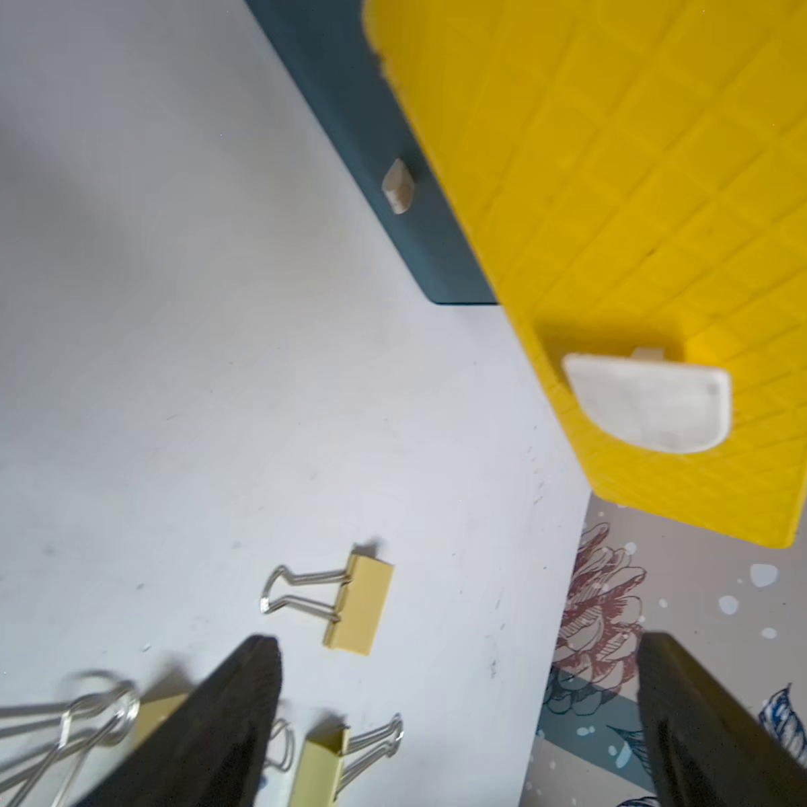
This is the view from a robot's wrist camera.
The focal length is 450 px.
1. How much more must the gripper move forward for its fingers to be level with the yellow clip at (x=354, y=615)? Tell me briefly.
126 millimetres in the pointing direction.
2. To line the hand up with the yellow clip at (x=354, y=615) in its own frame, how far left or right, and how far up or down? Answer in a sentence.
Move the gripper 64 millimetres to the left and 148 millimetres down.
